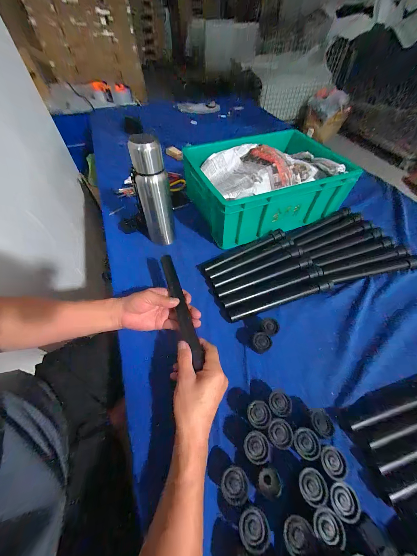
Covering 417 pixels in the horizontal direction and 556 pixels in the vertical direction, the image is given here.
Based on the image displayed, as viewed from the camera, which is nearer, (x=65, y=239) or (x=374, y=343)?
(x=374, y=343)

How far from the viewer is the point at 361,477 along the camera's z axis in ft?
0.88

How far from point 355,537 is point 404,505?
8.0 cm

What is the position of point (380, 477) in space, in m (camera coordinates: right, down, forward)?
(0.231, 0.268, 0.271)

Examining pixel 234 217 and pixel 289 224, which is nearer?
pixel 234 217

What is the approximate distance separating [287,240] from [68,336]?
52.4 centimetres

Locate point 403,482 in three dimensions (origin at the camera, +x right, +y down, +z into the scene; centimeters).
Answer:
(25.9, 27.1, 26.8)

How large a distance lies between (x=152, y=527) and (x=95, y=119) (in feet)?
5.13

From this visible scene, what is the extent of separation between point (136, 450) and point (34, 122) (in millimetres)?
870

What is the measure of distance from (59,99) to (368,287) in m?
1.70

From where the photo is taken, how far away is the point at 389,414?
0.32 metres

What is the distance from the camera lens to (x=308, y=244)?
529mm

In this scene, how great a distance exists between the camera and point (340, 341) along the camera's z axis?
0.40 m

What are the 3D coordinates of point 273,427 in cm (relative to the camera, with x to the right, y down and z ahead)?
(9.5, 21.8, 29.5)

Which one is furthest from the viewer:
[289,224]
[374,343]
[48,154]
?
[48,154]

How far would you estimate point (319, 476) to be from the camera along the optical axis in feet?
0.87

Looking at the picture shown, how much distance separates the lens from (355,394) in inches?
13.50

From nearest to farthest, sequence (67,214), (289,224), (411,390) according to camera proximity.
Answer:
(411,390) < (289,224) < (67,214)

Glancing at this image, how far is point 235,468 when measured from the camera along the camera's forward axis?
10.65 inches

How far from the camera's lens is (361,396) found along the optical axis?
34.1 centimetres

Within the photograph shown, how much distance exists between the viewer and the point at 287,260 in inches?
19.61

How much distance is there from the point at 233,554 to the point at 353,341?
36.5 centimetres

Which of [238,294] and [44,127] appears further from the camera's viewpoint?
[44,127]
